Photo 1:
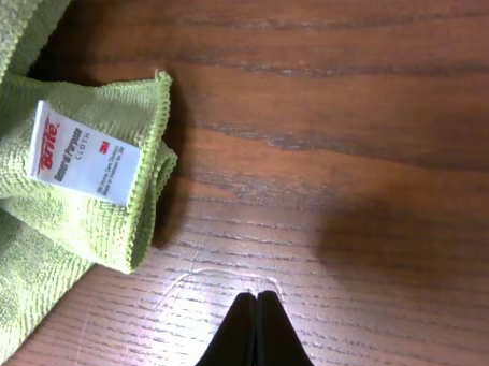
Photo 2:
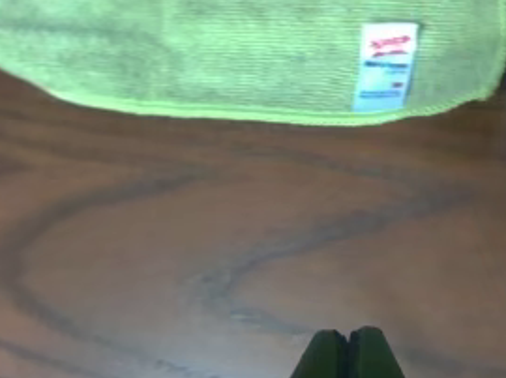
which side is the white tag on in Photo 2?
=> right
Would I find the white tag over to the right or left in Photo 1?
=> left
